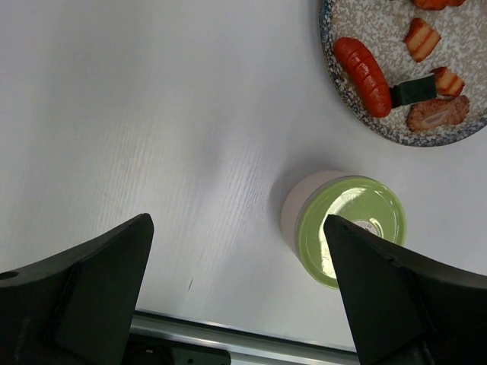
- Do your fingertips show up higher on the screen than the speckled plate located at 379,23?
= no
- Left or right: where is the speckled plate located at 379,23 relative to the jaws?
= right
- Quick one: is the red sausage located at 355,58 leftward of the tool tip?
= no
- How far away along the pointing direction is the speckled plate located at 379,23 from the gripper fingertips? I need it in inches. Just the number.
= 10.3
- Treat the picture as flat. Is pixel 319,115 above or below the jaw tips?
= above
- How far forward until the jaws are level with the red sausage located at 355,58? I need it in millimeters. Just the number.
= 208
